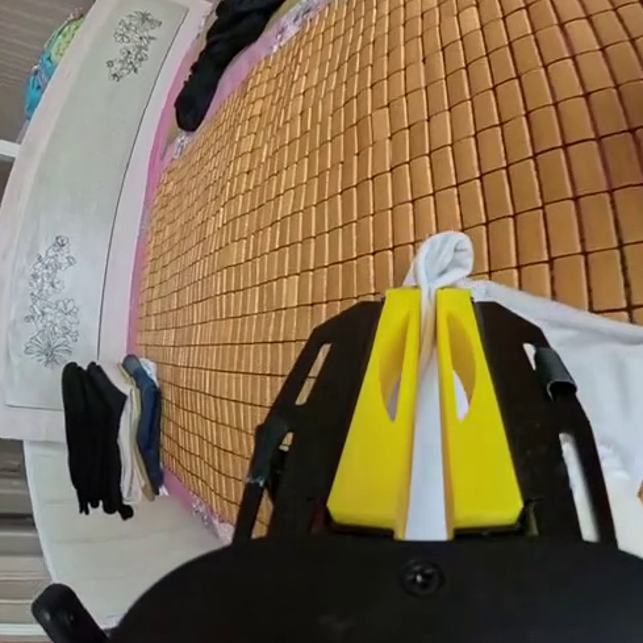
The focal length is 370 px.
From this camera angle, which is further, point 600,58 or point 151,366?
point 151,366

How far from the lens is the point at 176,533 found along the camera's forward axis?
1.376 metres

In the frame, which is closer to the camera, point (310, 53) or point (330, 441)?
point (330, 441)

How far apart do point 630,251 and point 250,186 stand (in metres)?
0.521

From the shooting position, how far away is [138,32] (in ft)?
3.948

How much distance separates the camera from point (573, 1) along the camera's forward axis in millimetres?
176

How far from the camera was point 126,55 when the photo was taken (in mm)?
1192

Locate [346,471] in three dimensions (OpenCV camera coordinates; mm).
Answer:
(4, 29, 68)

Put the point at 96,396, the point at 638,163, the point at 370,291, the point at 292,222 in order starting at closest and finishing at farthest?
the point at 638,163 → the point at 370,291 → the point at 292,222 → the point at 96,396

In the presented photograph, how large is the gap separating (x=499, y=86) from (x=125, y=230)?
1302mm

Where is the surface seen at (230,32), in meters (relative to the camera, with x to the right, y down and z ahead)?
(-0.263, -0.677, 0.729)

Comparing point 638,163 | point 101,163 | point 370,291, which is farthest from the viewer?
point 101,163

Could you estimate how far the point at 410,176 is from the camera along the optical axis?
0.305 metres

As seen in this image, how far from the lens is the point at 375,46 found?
1.179 ft

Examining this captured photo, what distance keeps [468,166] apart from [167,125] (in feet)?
4.380

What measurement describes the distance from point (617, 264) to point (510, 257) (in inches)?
2.91

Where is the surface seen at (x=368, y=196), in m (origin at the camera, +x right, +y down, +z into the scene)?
(0.043, -0.122, 0.347)

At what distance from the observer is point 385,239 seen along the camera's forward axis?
1.068 ft

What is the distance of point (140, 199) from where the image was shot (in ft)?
4.090

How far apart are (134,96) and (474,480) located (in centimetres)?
165.7

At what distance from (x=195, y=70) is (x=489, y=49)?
0.950 meters

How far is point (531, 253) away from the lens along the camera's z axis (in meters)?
0.212

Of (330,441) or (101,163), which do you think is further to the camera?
(101,163)
